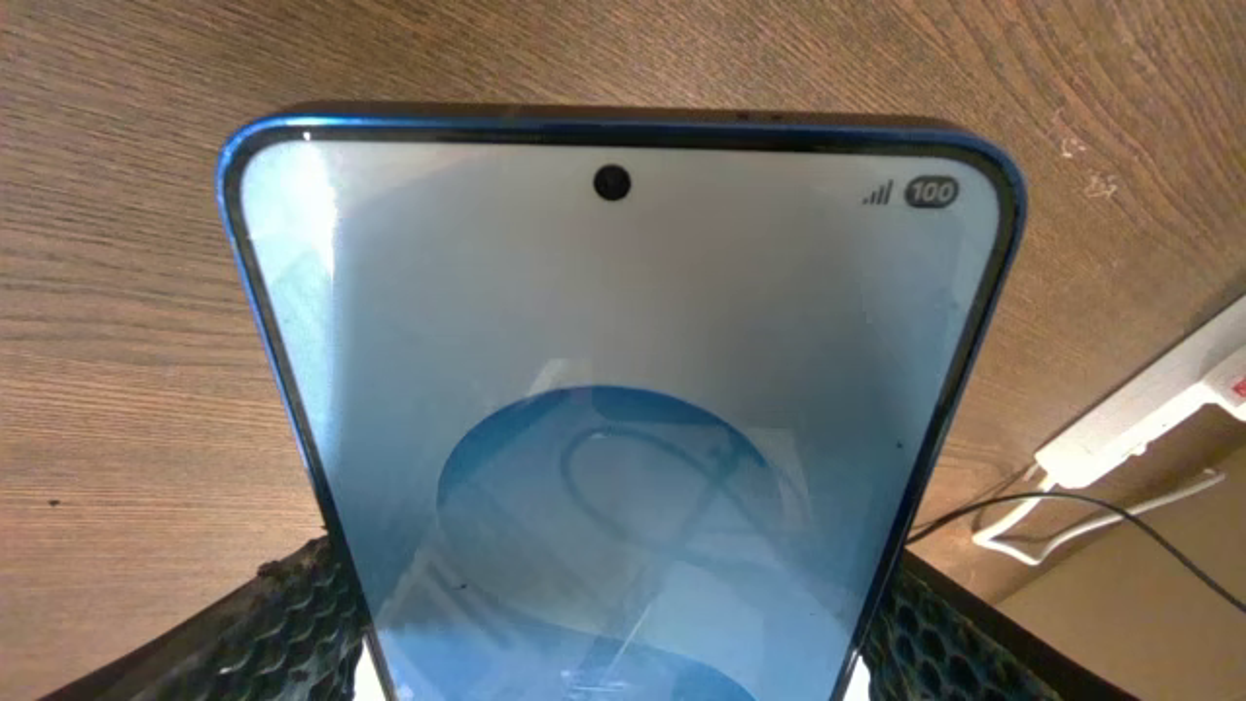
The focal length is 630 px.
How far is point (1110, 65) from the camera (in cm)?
20.8
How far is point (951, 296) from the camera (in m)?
0.064
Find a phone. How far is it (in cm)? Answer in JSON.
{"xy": [620, 314], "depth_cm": 6.7}
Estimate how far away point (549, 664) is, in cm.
9.6
